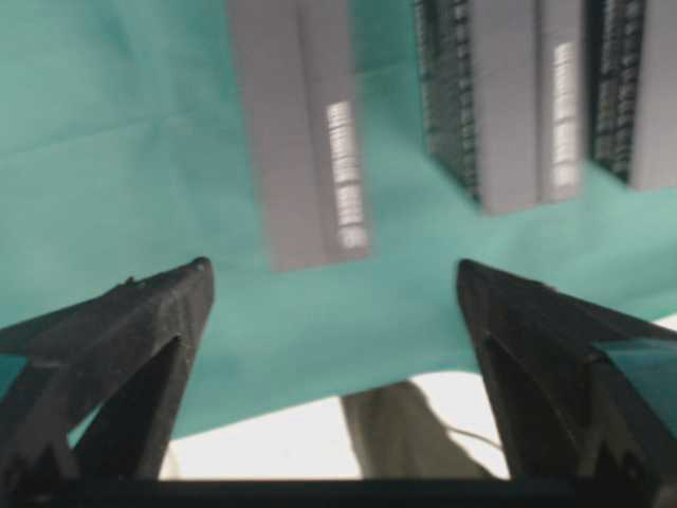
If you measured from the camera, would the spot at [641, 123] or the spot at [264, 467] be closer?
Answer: spot at [641, 123]
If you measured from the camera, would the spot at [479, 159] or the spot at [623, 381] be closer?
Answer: spot at [623, 381]
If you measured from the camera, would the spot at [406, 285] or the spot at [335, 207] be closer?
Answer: spot at [335, 207]
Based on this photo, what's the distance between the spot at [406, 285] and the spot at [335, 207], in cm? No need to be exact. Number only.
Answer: 15
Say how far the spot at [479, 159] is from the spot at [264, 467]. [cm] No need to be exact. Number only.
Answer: 30
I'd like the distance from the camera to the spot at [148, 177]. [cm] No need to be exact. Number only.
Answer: 40
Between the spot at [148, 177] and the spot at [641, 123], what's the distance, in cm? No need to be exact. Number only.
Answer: 27
